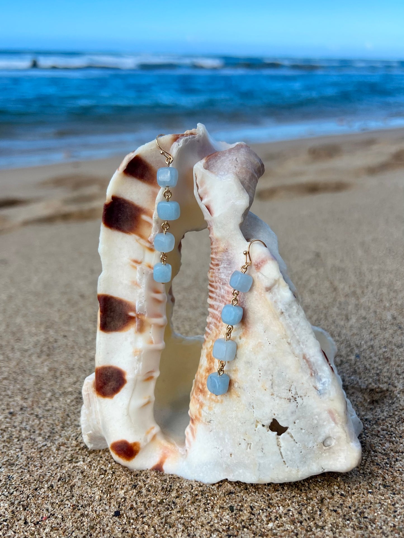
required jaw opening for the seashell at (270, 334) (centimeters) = 8.5
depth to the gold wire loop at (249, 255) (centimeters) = 26.3
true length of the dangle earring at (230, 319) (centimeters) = 5.7
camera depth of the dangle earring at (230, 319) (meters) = 0.262
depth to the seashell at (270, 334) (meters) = 0.261
